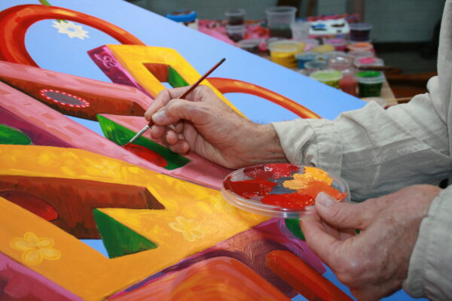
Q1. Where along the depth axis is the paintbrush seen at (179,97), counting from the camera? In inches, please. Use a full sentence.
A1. The paintbrush seen at (179,97) appears at a camera distance of 29.8 inches.

